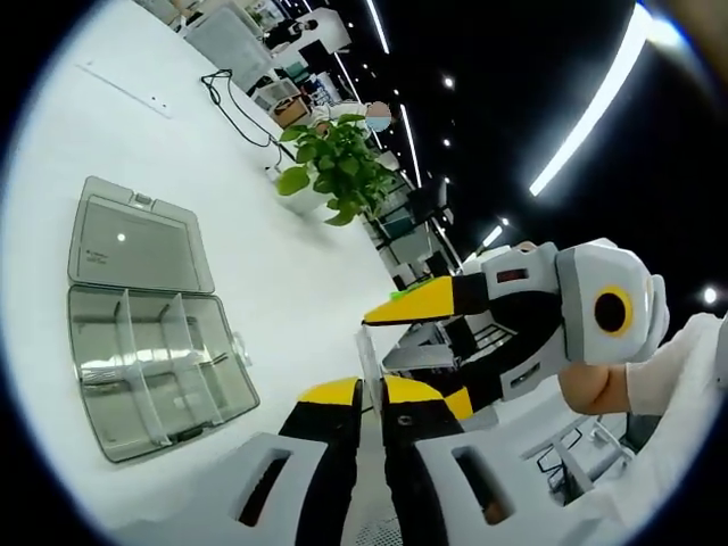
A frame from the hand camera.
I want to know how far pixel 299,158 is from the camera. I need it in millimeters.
543 mm
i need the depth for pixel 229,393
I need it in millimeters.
182 mm
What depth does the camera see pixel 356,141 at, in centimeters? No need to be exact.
58 cm
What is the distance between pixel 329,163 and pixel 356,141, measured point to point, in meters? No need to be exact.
0.11 m
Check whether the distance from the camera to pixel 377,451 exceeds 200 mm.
yes
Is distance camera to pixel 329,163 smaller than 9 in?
no
